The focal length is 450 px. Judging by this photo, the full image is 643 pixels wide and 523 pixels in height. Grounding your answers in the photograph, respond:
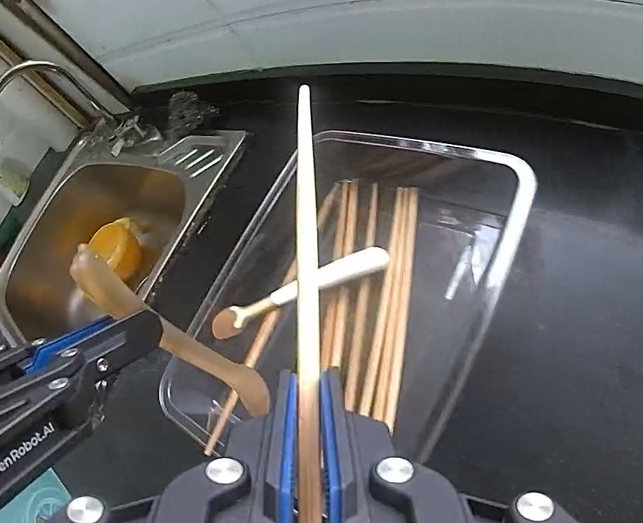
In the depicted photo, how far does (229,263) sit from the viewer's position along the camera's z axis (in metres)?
0.355

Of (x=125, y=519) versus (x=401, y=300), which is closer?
(x=125, y=519)

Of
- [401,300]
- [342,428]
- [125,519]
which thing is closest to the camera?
[125,519]

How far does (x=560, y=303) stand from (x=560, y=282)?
0.015m

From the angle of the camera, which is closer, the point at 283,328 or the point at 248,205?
the point at 283,328

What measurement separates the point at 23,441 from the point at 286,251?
0.297 metres

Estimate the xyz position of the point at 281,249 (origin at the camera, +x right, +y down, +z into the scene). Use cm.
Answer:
(-3.4, -1.0, 38.3)

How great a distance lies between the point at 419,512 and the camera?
0.067 meters

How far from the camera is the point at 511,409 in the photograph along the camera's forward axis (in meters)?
0.254

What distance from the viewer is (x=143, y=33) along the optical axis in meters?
0.531

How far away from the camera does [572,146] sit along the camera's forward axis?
12.56 inches

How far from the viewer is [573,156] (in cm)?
31.5

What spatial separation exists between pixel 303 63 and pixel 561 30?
0.923 feet

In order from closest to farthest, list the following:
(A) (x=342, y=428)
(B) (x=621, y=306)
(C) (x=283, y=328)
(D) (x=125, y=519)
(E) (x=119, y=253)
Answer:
(D) (x=125, y=519), (A) (x=342, y=428), (B) (x=621, y=306), (C) (x=283, y=328), (E) (x=119, y=253)

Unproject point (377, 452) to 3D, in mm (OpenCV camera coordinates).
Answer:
(12, 40, 88)

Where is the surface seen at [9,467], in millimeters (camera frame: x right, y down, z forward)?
(-86, 56, 92)

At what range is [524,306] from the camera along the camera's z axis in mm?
282

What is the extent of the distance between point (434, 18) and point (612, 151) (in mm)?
183

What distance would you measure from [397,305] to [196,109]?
37.3 cm

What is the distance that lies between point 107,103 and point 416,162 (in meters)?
0.639

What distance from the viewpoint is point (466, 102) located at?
0.383 meters

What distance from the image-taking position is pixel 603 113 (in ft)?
0.996

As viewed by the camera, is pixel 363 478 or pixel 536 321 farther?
pixel 536 321
